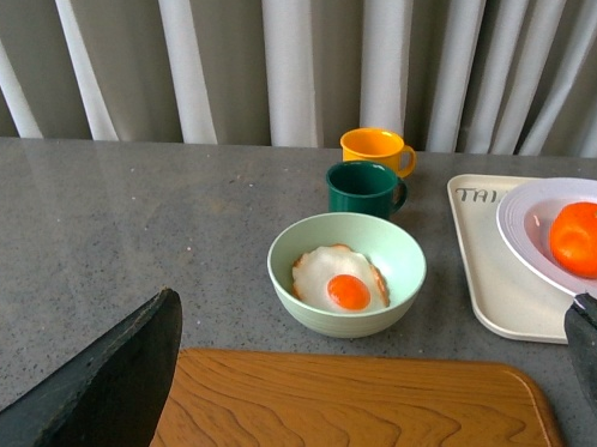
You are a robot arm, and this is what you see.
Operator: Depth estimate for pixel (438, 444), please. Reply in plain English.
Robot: The camera is separated from pixel (438, 444) by 303 mm.
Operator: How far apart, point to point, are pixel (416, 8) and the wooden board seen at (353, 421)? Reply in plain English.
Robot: The distance from pixel (416, 8) to the wooden board seen at (353, 421) is 479 mm.
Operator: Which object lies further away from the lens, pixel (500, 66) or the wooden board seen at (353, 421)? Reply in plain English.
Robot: Between pixel (500, 66) and the wooden board seen at (353, 421), the object deeper in the scene is pixel (500, 66).
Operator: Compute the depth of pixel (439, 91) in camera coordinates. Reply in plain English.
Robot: From the viewpoint of this photo, pixel (439, 91) is 619 mm away.
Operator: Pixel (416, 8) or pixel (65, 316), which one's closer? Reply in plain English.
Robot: In this photo, of pixel (65, 316) and pixel (416, 8), the one closer to the camera is pixel (65, 316).
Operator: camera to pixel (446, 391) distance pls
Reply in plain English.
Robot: The distance between the lens and pixel (446, 391) is 334 mm.
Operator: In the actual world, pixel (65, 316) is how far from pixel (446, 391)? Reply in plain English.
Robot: Taking depth into account, pixel (65, 316) and pixel (446, 391) are 319 mm apart.
